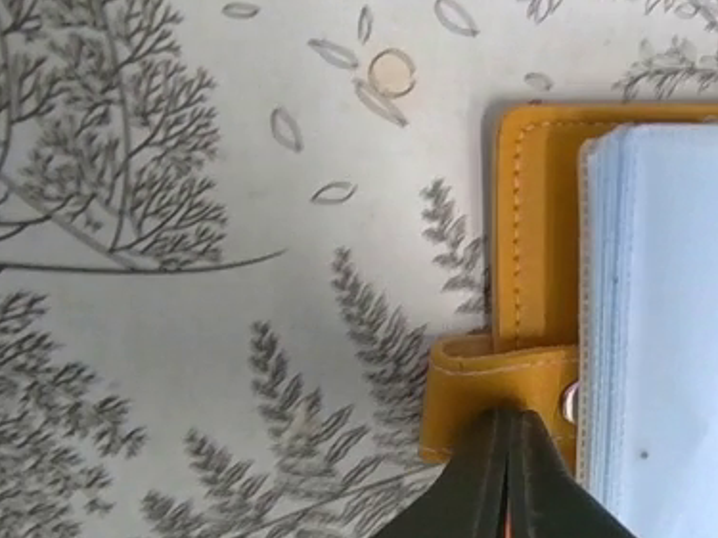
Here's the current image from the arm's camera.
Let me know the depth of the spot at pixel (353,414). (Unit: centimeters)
14.5 cm
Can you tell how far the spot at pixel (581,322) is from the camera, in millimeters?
142 mm
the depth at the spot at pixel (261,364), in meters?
0.140 m
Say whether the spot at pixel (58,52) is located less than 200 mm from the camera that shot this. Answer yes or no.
yes
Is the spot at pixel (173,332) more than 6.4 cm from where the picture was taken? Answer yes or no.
yes
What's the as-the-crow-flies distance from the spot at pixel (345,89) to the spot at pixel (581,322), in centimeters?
5.6 cm
